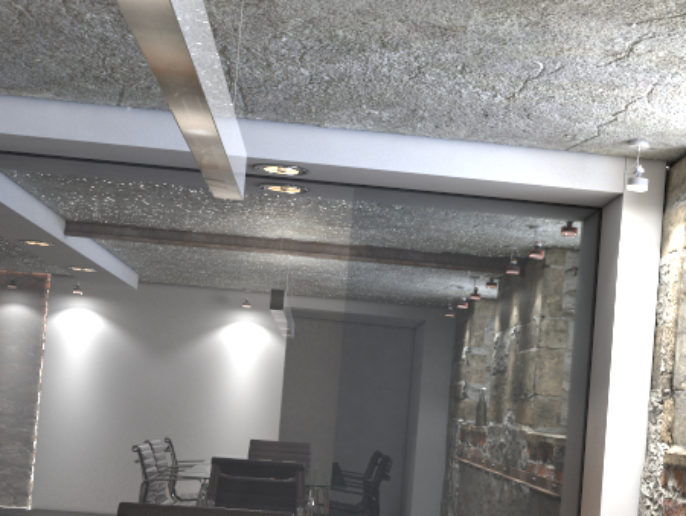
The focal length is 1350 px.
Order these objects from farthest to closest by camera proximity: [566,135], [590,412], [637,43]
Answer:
[590,412], [566,135], [637,43]

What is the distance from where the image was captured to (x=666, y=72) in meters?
3.83

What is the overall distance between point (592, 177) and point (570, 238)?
0.42 m

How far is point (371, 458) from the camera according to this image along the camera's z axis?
528 centimetres

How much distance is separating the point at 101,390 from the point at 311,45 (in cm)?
198

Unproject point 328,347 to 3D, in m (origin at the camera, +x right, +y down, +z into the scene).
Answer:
(-0.06, 0.35, 5.35)

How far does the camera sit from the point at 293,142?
16.5 feet

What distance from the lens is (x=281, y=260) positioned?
5386 millimetres

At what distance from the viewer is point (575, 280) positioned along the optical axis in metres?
5.37

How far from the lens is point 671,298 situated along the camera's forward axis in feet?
15.6

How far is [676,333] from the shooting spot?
4.65m

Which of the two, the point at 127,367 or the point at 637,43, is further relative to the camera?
the point at 127,367

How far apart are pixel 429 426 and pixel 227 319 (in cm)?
89

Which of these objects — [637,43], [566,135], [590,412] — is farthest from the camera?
[590,412]

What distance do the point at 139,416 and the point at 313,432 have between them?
0.67m

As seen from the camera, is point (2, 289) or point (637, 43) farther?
point (2, 289)

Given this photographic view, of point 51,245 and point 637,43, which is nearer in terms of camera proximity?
point 637,43

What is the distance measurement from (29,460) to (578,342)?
2.18 m

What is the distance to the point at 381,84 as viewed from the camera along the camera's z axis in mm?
4309

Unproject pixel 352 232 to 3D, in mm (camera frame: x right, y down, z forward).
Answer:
(42, -97, 5378)

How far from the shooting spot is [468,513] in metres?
5.26

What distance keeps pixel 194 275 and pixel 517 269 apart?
4.17ft

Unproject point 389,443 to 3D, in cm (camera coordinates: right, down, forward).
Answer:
(18, 73, 529)
